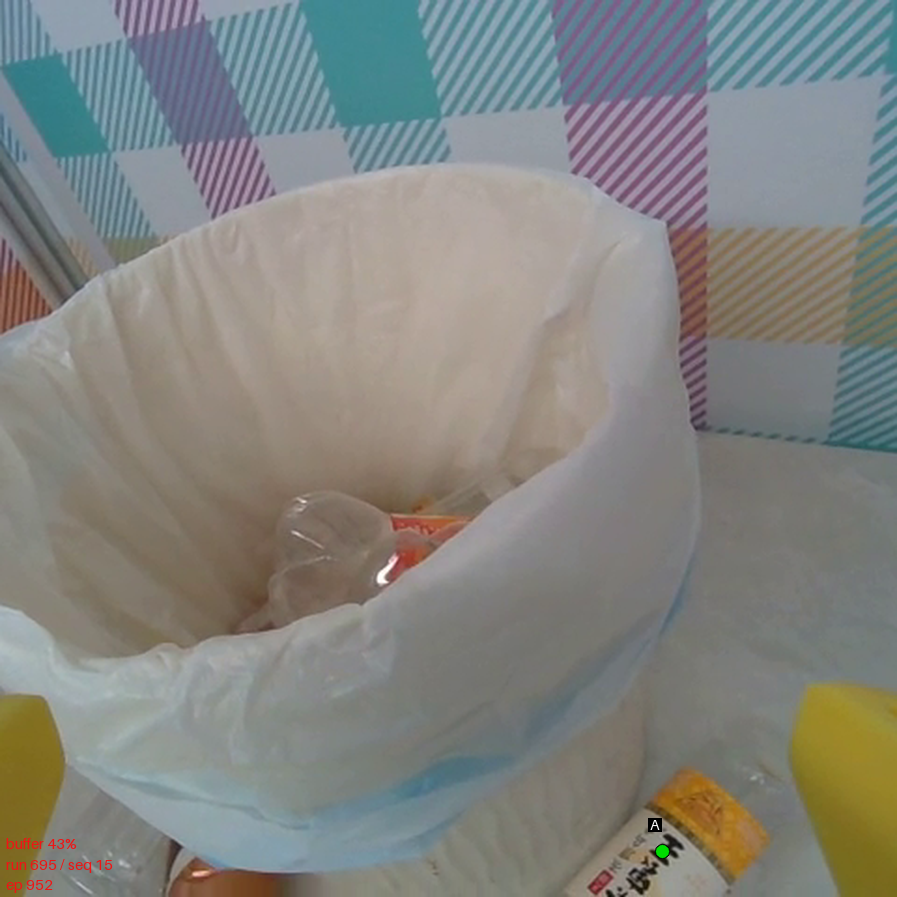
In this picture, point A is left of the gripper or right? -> right
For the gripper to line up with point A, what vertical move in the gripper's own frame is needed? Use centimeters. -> 22.9 down
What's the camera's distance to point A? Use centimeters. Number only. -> 32.3
